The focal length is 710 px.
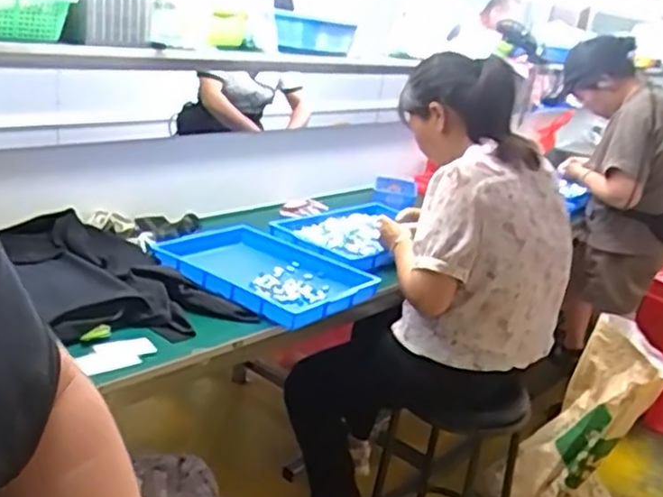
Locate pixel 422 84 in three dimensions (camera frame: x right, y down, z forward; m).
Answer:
(0.191, -0.343, 1.496)

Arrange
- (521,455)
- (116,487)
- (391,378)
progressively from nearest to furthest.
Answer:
1. (116,487)
2. (391,378)
3. (521,455)

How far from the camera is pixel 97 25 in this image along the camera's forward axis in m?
1.390

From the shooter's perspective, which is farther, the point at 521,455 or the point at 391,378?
the point at 521,455

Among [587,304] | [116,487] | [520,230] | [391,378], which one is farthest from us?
[587,304]

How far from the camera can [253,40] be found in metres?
1.719

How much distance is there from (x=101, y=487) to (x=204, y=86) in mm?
2306

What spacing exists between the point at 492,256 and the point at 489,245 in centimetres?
2.6

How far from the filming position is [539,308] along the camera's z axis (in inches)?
55.71

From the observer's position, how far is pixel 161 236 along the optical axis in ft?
5.133

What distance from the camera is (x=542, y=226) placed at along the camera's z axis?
140.6 cm

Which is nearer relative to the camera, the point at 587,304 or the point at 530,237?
the point at 530,237

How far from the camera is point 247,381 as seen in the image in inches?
100.31

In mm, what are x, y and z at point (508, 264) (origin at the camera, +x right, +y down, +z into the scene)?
(337, 31, 1357)

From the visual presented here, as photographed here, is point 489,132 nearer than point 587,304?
Yes

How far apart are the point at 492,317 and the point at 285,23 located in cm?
84.1

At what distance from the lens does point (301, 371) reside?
1.789m

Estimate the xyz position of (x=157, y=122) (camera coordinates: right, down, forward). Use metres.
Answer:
(-0.669, -0.484, 2.735)

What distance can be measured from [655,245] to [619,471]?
0.772m

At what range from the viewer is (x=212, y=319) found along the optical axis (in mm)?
1271

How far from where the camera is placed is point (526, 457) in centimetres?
202.5

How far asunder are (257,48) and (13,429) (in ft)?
4.925

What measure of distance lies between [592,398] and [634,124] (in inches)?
31.66
